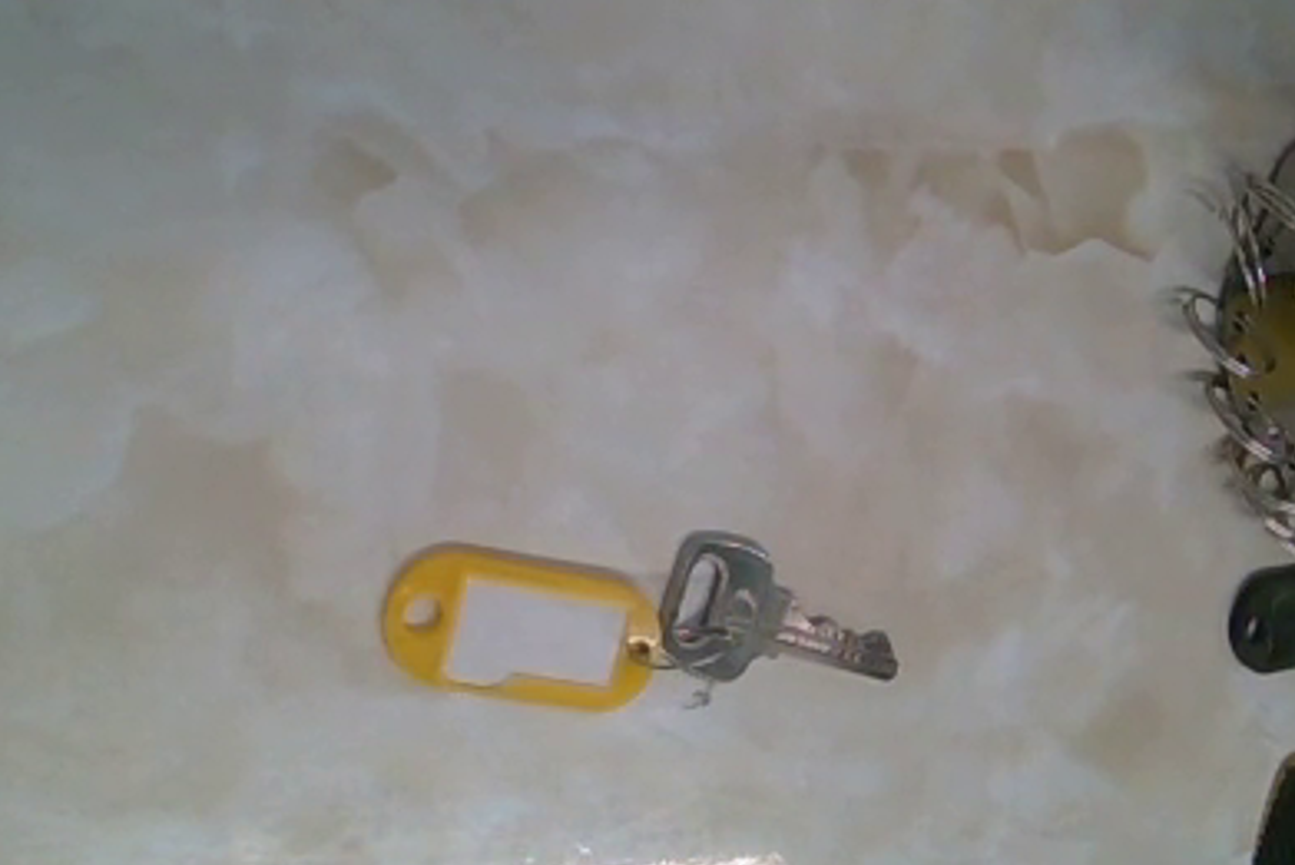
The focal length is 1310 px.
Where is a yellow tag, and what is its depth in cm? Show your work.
Pixel: (488, 621)
Opposite edges: (509, 696), (532, 558)
Span in pixels = sqrt((532 - 509)^2 + (696 - 558)^2) = 140 px
Physical span ≈ 2.3 cm
Distance = focal length * physical span / span in pixels = 1310 * 2.3 / 140 = 21.5 cm
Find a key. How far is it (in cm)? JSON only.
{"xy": [733, 618], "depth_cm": 23.4}
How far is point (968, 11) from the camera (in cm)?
25.2
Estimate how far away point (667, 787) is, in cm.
23.0
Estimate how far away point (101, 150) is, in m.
0.188
